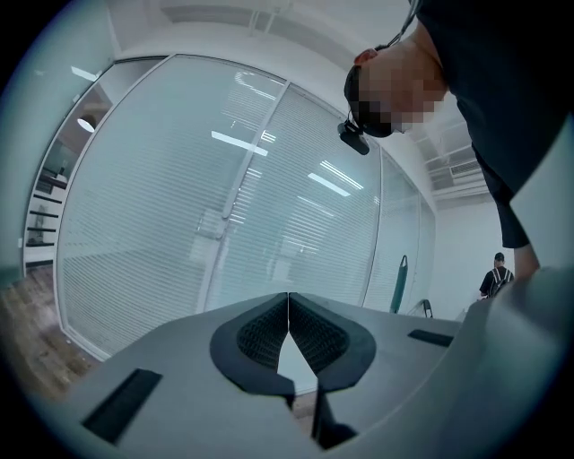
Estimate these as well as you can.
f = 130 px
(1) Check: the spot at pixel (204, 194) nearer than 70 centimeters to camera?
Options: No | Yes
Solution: Yes
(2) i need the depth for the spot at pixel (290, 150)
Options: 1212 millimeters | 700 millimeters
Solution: 700 millimeters
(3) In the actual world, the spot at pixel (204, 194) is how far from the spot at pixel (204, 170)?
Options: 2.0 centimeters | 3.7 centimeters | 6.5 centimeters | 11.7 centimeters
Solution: 11.7 centimeters
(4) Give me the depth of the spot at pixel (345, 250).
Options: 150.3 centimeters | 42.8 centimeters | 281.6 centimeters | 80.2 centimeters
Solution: 80.2 centimeters
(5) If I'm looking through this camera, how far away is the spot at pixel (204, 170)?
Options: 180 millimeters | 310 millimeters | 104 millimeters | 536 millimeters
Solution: 536 millimeters
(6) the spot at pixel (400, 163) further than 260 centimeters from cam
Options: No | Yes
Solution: No
